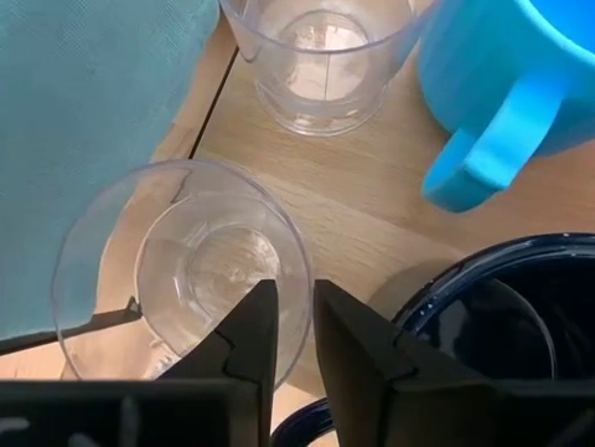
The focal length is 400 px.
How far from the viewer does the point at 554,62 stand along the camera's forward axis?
105 mm

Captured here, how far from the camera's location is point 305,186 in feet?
0.64

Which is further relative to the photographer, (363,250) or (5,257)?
(363,250)

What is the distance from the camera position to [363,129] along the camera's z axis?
0.20 metres

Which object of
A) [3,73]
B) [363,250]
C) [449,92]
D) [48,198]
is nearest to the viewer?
[3,73]

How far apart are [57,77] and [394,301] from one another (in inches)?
6.21

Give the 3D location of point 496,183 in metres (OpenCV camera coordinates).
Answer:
(0.053, -0.011, 0.112)

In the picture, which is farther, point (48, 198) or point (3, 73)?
point (48, 198)

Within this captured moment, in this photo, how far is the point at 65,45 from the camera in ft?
0.26

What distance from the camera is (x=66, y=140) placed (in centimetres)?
9.2

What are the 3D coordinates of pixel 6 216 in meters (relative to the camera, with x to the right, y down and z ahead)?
(-0.066, -0.002, 0.085)

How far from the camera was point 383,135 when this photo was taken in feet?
0.64

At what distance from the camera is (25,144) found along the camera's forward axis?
8.1 centimetres

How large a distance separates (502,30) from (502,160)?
0.112 feet

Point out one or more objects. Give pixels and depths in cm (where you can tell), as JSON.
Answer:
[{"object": "clear glass", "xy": [182, 276]}, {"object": "bright blue mug", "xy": [539, 62], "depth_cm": 10.8}]

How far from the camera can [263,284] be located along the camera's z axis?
0.10 m

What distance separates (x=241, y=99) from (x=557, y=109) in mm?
136
